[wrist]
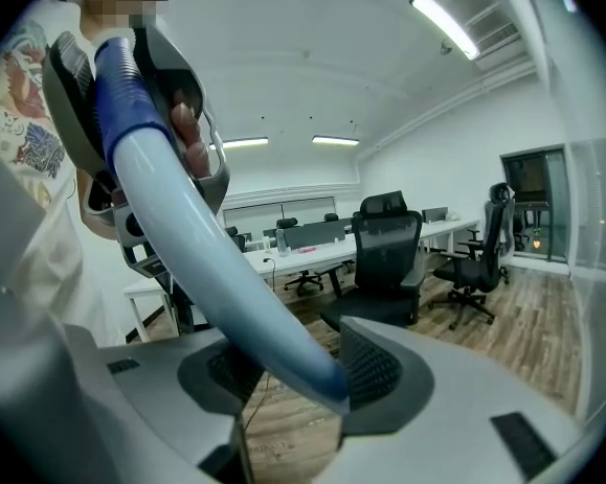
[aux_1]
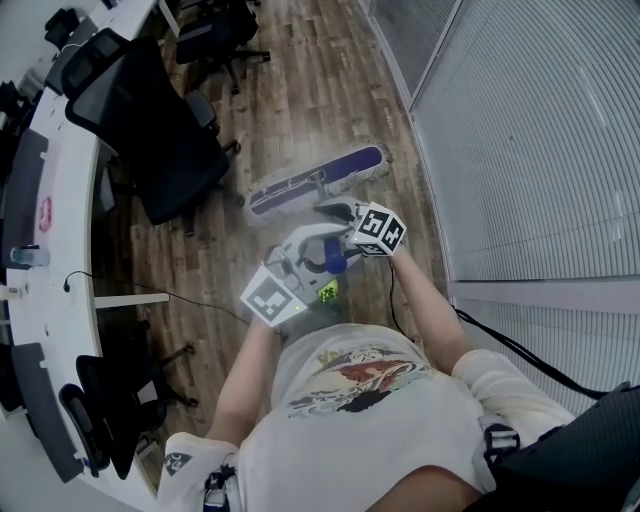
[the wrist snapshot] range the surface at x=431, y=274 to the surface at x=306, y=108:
4.41 m
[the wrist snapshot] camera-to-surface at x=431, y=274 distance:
2.34 m
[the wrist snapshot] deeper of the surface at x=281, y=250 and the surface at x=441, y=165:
the surface at x=441, y=165
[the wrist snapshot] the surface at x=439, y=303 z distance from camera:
1.54 m
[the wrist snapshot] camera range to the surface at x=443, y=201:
2.75 m
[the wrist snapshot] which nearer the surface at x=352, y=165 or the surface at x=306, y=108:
the surface at x=306, y=108
